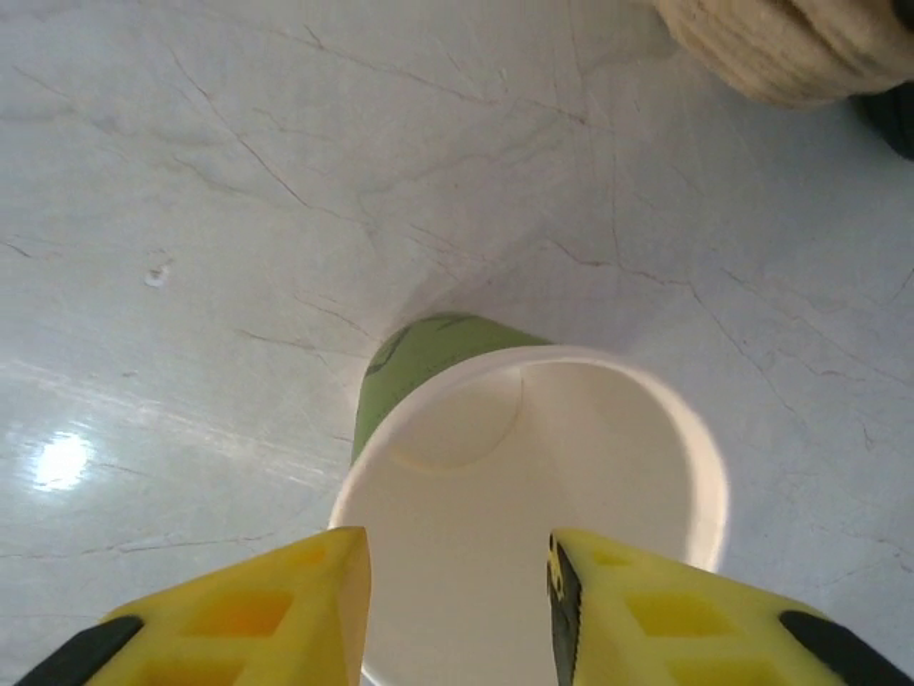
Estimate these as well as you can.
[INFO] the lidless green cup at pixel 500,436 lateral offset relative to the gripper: right by 1.7 cm
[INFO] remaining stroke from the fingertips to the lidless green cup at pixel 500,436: 10.7 cm
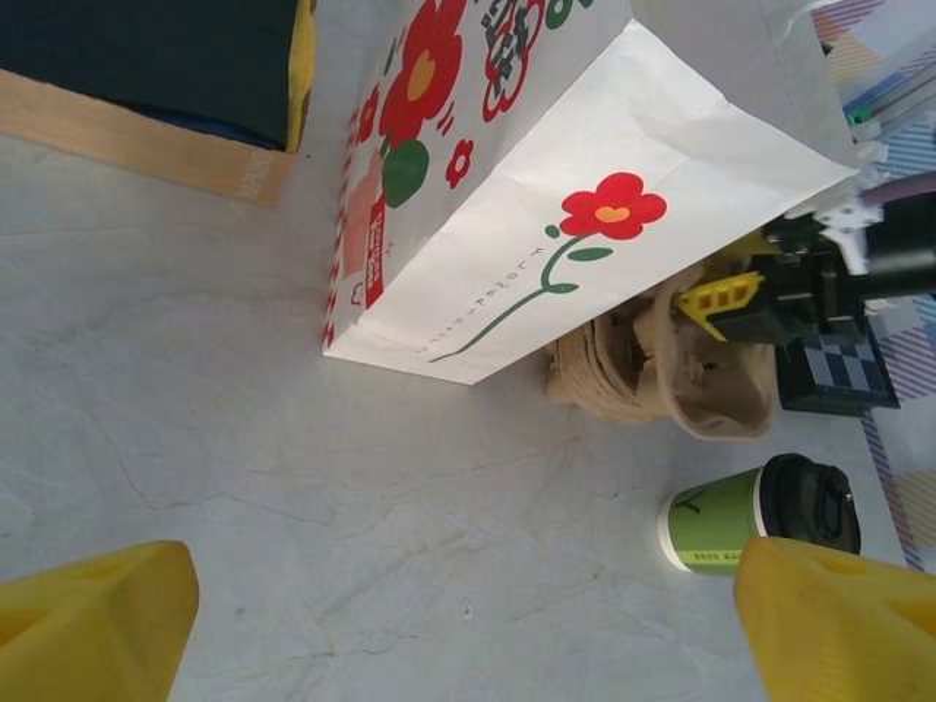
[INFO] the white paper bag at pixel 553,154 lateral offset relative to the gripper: right by 3.2 cm
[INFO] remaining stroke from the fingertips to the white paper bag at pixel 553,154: 14.2 cm
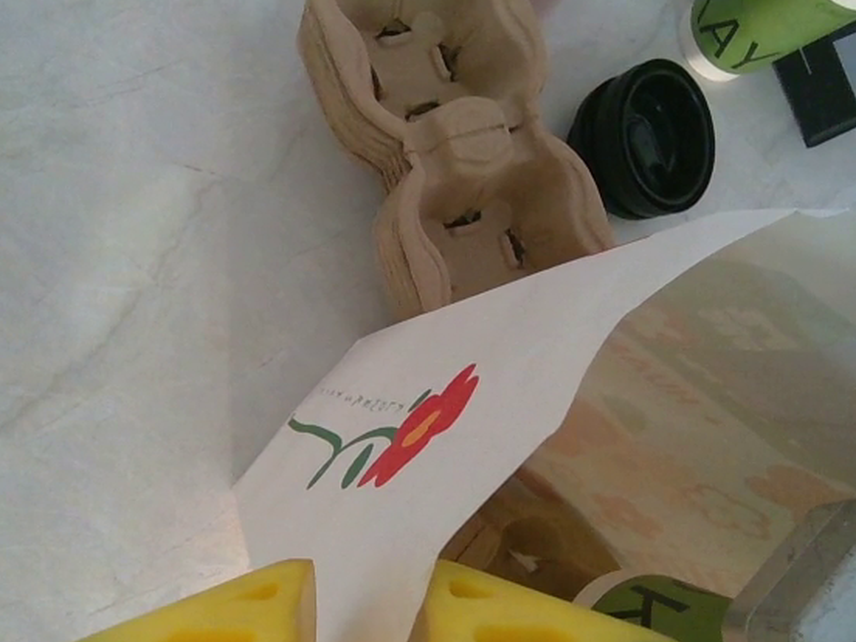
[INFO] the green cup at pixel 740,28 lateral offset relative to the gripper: right by 24.0 cm
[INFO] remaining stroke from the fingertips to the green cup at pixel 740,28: 36.2 cm
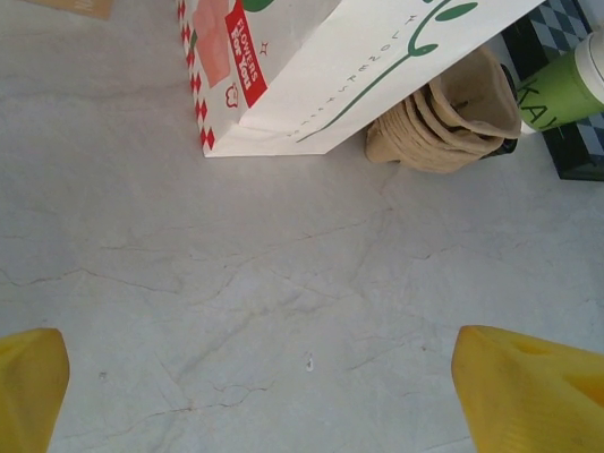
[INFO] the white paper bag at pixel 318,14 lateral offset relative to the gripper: right by 2.9 cm
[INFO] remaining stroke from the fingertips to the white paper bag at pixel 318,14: 15.2 cm
